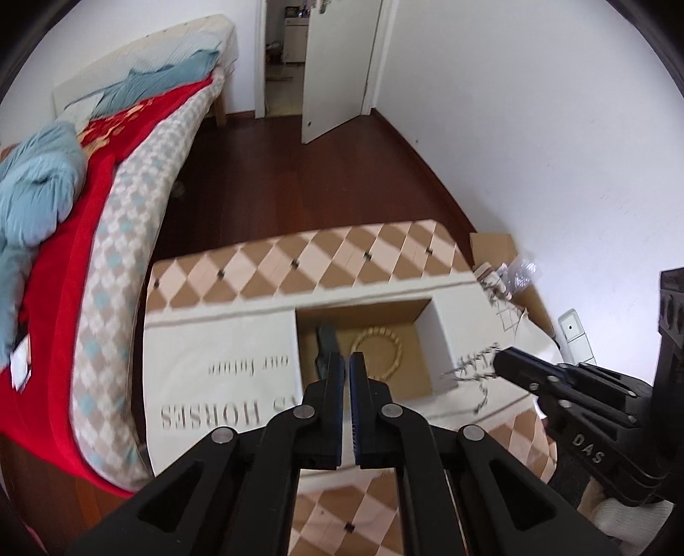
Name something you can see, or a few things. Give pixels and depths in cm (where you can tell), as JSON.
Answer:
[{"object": "open cardboard box", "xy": [432, 337], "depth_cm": 32.3}, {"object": "beaded bracelet", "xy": [378, 339]}]

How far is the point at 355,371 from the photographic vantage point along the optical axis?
0.11 metres

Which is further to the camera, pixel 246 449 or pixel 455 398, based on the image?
pixel 455 398

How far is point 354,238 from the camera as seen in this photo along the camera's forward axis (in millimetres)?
452

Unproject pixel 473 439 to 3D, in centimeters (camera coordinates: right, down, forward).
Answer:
(3.8, 4.5, 6.2)

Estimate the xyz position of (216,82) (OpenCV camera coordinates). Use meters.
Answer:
(-0.712, -1.156, 0.983)

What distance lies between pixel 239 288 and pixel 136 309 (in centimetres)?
22.7

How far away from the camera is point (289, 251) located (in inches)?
16.48

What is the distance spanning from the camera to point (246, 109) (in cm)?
157.8

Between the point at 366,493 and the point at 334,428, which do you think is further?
the point at 366,493

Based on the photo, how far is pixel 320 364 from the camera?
0.30 metres

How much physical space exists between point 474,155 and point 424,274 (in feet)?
2.99

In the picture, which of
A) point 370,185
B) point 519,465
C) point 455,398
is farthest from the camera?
point 370,185

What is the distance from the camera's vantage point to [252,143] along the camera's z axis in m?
1.42

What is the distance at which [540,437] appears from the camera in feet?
0.94

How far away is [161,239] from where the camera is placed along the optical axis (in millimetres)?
948

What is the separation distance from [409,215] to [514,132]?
2.098 feet

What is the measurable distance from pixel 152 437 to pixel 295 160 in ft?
4.73
